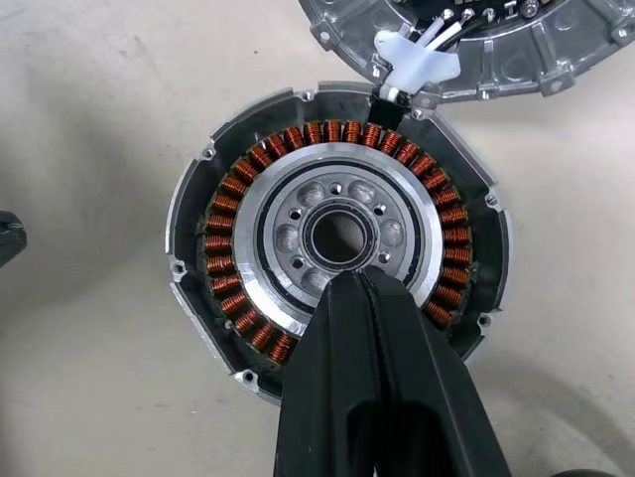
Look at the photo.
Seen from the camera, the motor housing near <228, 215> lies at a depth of 4.5 inches.
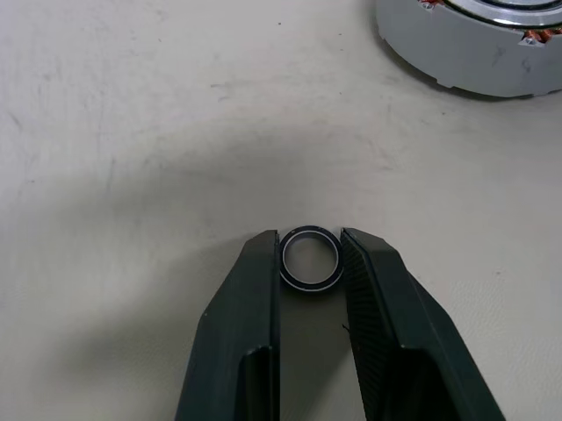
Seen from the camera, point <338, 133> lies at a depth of 4.8 inches.
